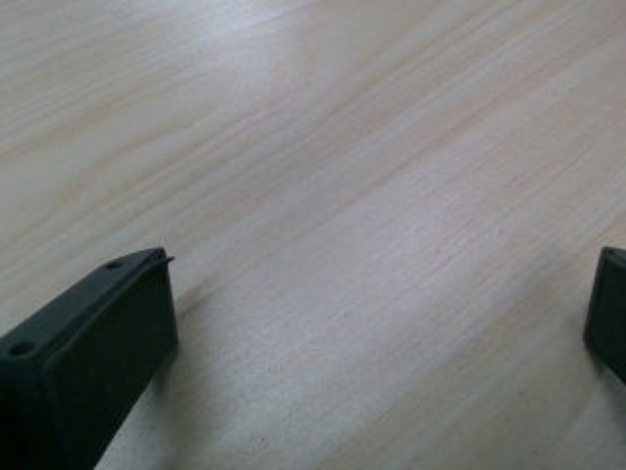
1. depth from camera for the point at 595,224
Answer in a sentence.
The point at 595,224 lies at roughly 4in from the camera.
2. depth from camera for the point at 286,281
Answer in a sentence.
The point at 286,281 lies at roughly 4in from the camera.
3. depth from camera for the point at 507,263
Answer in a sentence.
The point at 507,263 lies at roughly 4in from the camera.
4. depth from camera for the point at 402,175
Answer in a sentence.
The point at 402,175 lies at roughly 5in from the camera.
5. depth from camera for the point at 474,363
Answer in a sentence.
The point at 474,363 lies at roughly 4in from the camera.
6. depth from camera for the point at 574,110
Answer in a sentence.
The point at 574,110 lies at roughly 5in from the camera.
